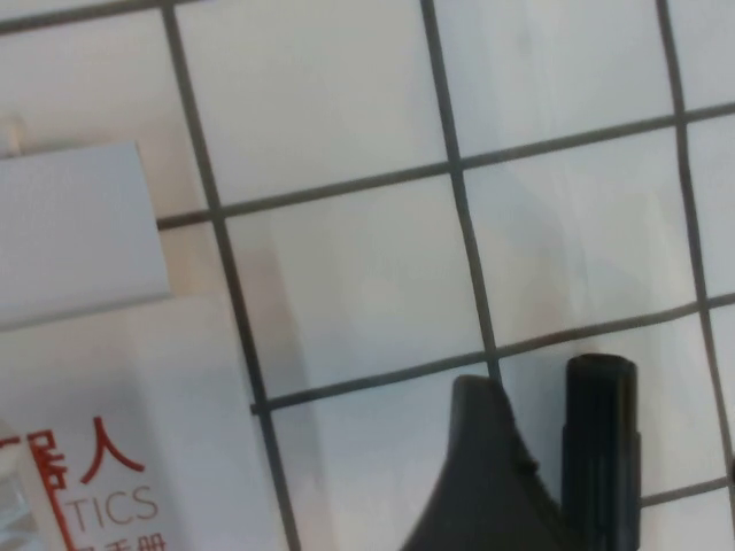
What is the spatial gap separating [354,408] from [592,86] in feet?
0.262

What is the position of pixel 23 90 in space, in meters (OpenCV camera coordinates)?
(-0.061, -0.035, 0.126)

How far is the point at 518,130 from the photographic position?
13.8 centimetres

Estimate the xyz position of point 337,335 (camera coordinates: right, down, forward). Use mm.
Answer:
(-5, 10, 138)

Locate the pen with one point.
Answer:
[600,436]

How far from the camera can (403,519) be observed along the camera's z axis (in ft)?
0.471

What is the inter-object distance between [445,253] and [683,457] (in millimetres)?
68

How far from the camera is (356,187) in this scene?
135mm

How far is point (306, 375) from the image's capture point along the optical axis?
0.453 feet

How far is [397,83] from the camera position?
13.5cm

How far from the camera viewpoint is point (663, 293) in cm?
14.6

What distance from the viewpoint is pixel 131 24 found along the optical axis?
128mm

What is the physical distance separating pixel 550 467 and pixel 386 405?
37mm

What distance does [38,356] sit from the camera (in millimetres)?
123

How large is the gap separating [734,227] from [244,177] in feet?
0.332
